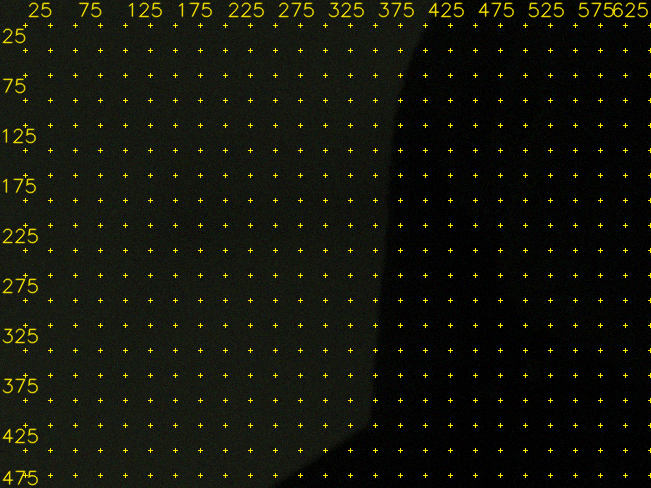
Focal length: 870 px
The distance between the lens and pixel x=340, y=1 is 17.4 centimetres.
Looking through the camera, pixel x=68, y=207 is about 19.1 centimetres away.
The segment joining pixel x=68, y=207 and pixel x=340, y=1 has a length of 7.0 centimetres.
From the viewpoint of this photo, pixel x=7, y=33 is 18.9 centimetres away.
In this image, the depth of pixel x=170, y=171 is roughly 18.5 centimetres.
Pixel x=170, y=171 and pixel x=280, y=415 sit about 5.5 centimetres from each other.
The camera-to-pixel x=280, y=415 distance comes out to 18.6 centimetres.
